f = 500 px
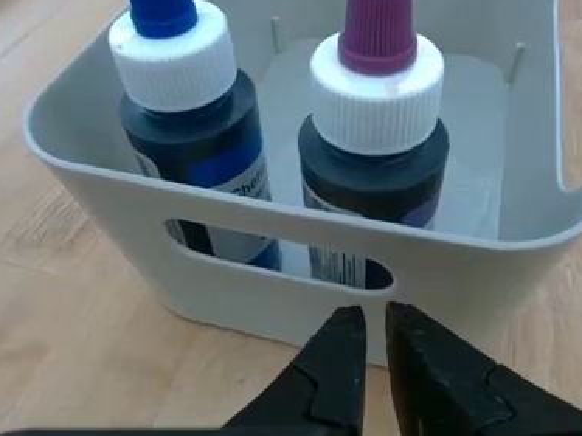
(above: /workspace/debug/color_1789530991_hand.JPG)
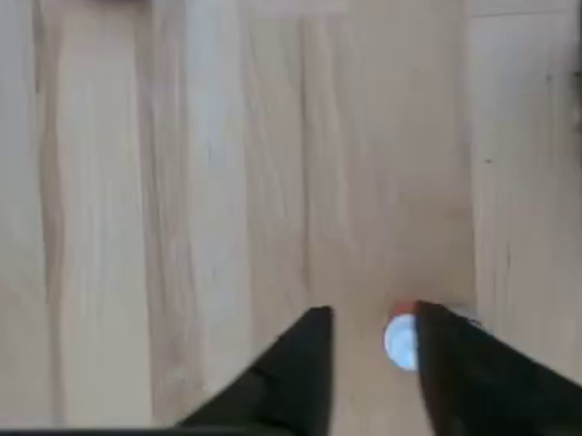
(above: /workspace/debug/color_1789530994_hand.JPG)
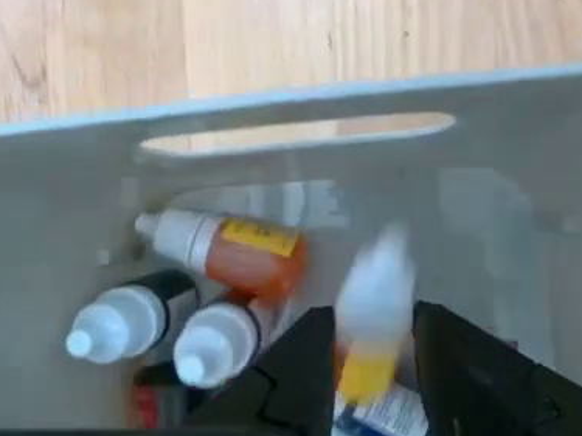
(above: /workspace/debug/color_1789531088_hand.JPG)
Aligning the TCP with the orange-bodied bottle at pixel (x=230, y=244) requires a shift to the left.
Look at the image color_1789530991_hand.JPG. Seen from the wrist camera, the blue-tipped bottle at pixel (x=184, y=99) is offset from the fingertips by 0.042 m left.
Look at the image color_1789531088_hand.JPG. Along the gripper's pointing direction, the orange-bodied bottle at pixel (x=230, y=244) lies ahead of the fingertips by 0.025 m.
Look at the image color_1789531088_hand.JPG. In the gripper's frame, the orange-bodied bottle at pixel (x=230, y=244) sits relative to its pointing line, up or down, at 0.007 m up.
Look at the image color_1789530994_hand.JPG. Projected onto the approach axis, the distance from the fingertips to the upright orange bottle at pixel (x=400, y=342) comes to 0.053 m.
